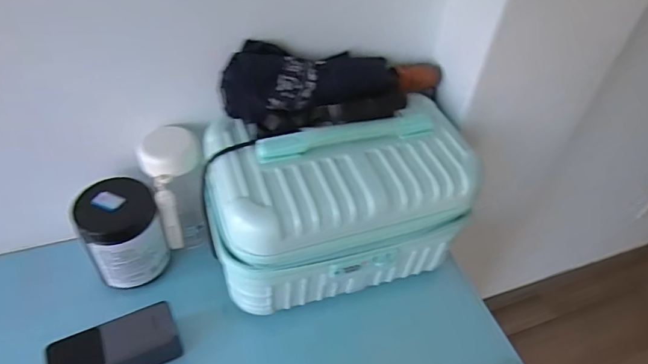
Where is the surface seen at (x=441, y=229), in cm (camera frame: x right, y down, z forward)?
(14.5, 5.8, 53.4)

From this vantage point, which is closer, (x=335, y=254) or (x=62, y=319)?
(x=335, y=254)

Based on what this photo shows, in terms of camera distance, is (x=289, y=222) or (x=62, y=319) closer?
(x=289, y=222)

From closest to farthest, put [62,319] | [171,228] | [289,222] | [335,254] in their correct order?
[289,222] → [335,254] → [171,228] → [62,319]

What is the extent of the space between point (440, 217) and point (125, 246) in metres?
0.371

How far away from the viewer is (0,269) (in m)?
0.944

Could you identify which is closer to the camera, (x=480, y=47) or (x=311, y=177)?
(x=311, y=177)

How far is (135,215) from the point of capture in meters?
0.521

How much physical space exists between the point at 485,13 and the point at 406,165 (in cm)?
22.5

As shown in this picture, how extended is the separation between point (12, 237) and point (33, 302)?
0.154 meters

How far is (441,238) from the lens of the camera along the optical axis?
0.549 meters

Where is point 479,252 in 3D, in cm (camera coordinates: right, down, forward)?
(49.9, 22.8, 139.5)

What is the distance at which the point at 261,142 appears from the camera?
19.04 inches

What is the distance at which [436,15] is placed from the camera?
605 millimetres

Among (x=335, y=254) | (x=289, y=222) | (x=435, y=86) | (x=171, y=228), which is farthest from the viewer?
(x=435, y=86)

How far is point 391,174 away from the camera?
491mm

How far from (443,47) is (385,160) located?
22.0cm

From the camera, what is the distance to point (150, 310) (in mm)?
505

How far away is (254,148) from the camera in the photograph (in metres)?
0.497

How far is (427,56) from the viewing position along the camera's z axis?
640 mm

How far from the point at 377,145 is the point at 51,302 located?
92.3cm

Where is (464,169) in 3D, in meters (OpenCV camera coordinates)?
(0.165, -0.014, 0.507)

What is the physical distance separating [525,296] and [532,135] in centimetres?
53.7
